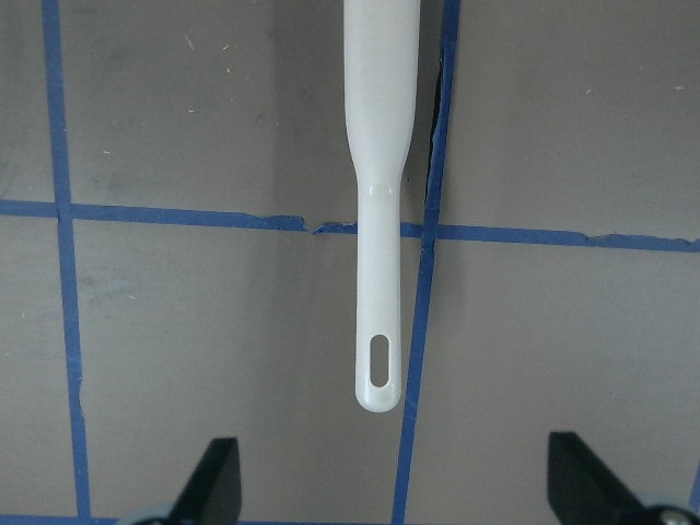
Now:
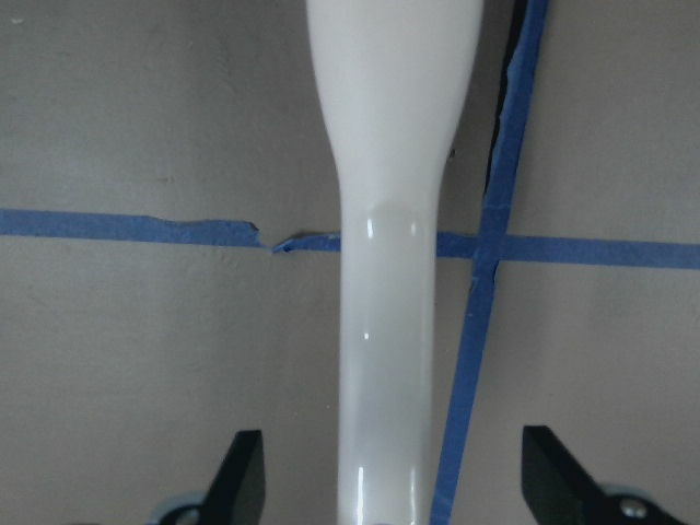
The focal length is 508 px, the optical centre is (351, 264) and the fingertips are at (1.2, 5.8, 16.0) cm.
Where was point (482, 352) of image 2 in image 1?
[430, 295]
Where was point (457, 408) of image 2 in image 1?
[417, 333]
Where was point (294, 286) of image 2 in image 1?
[322, 254]
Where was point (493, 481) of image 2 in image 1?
[440, 388]
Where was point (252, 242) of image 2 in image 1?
[300, 228]
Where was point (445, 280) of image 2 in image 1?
[407, 251]
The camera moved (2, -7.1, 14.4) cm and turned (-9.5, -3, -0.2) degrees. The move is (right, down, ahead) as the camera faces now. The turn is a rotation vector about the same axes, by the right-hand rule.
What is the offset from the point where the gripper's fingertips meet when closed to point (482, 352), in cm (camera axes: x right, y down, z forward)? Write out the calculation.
Same point in image 1: (430, 295)
Lens distortion: small
Without the rotation = (430, 295) rotated by (9.5, 3, 0.2) degrees = (458, 211)
Shift in y = 211 - 352 = -141 px
Pixels from centre = 211 - 264 = -53 px
Depth = (focal length × move down - pixels from centre × move ahead) / shift = (508 × (-7.1) - (-53) × 14.4) / (-141) = (-3606.8 - (-763.2)) / (-141) = -2843.6 / (-141) = 20.2 cm
Right of the camera = (x - centre x) × depth / focal length = (482 - 351) × 20.2 / 508 = 5.2 cm
Down from the camera = (y - centre y) × depth / focal length = (352 - 264) × 20.2 / 508 = 3.5 cm
Offset = (right, down, depth) - fingertips = (5.2, 3.5, 20.2) - (1.2, 5.8, 16.0) = (4.0, -2.3, 4.2) cm
Would closing now pinch that exact spot? no
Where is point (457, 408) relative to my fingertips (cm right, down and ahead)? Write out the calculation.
Same point in image 1: (417, 333)
Lens distortion: small
Without the rotation = (417, 333) rotated by (9.5, 3, 0.2) degrees = (444, 249)
Shift in y = 249 - 408 = -159 px
Pixels from centre = 249 - 264 = -15 px
Depth = (focal length × move down - pixels from centre × move ahead) / shift = (508 × (-7.1) - (-15) × 14.4) / (-159) = (-3606.8 - (-216)) / (-159) = -3390.8 / (-159) = 21.3 cm
Right of the camera = (x - centre x) × depth / focal length = (457 - 351) × 21.3 / 508 = 4.4 cm
Down from the camera = (y - centre y) × depth / focal length = (408 - 264) × 21.3 / 508 = 6.0 cm
Offset = (right, down, depth) - fingertips = (4.4, 6.0, 21.3) - (1.2, 5.8, 16.0) = (3.2, 0.2, 5.3) cm
Would closing now pinch that exact spot? no
